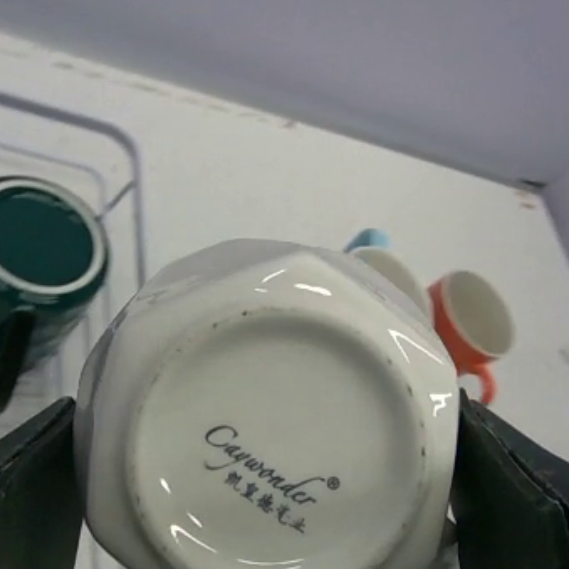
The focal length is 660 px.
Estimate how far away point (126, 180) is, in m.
0.523
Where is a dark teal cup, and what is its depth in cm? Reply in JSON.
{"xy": [15, 272], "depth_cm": 32.0}
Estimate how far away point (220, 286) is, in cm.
10.5
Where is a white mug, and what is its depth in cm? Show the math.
Position in the image: (266, 427)
Endpoints: (74, 445), (453, 442)
Apparent span = sqrt((453 - 74)^2 + (445 - 442)^2) = 379 px
Real span ≈ 6.4 cm
Depth = focal length * real span / apparent span = 660 * 6.4 / 379 = 11.1 cm
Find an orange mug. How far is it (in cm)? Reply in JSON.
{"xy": [479, 343], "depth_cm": 56.6}
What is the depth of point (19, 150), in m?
0.479
